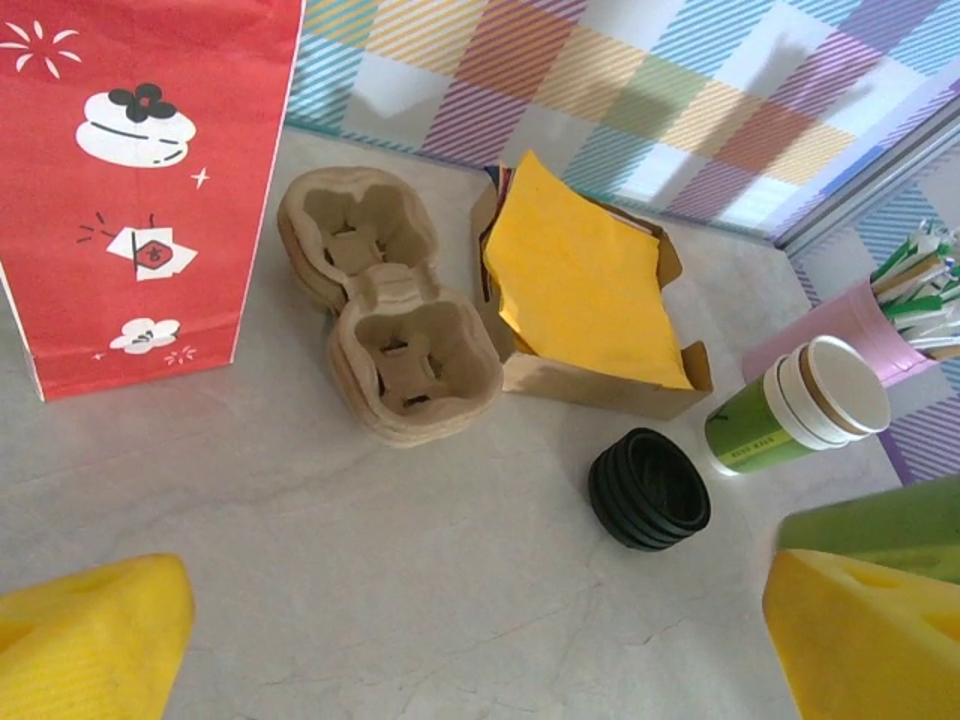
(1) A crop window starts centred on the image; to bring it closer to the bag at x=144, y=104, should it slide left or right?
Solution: Left
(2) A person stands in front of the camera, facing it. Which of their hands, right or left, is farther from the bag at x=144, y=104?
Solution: Left
